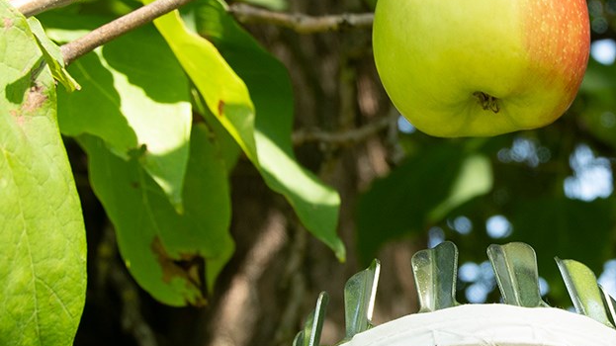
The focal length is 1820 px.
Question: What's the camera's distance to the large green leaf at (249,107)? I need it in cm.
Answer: Seen from the camera, the large green leaf at (249,107) lies at a depth of 69 cm.

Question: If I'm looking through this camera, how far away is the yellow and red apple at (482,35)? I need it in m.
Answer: The distance from the camera to the yellow and red apple at (482,35) is 0.63 m.

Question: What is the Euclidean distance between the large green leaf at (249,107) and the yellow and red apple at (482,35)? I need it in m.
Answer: The segment joining the large green leaf at (249,107) and the yellow and red apple at (482,35) has a length of 0.11 m.

